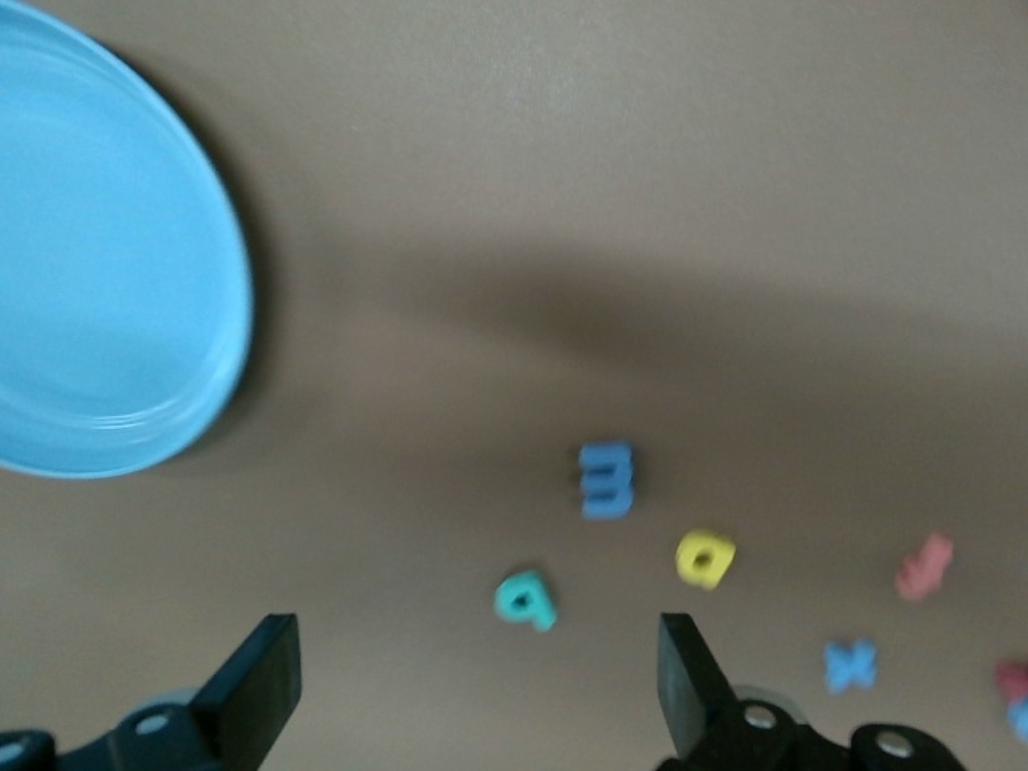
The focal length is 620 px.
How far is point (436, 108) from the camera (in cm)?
25.3
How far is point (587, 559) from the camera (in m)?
0.324
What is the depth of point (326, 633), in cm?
34.8
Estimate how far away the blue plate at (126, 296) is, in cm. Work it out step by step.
Real size ≈ 17.4 cm
Edge pixels: (126, 66), (126, 473)
Size in the image = 473 - 66 = 407 px
Distance = focal length * real size / size in the image = 620 * 17.4 / 407 = 26.5 cm
